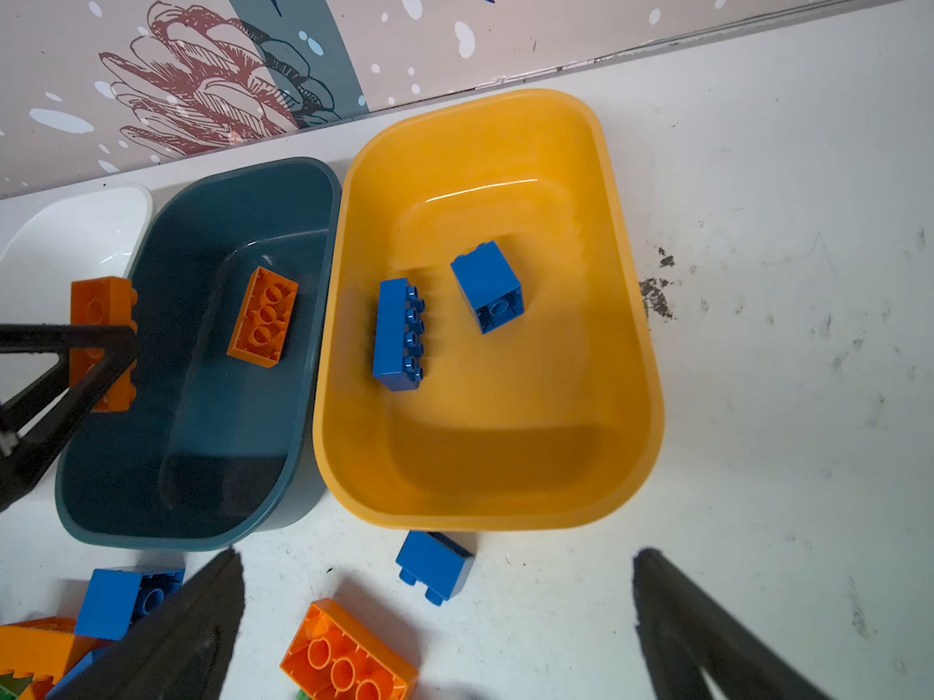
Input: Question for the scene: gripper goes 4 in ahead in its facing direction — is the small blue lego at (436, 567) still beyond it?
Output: No
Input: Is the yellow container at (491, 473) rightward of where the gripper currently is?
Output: Yes
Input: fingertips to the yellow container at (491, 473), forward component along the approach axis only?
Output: 11.2 cm
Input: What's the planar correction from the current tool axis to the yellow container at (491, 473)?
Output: Right 3.3 cm and down 8.0 cm
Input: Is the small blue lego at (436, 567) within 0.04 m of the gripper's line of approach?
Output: No
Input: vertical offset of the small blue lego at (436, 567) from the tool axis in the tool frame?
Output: Down 9.2 cm
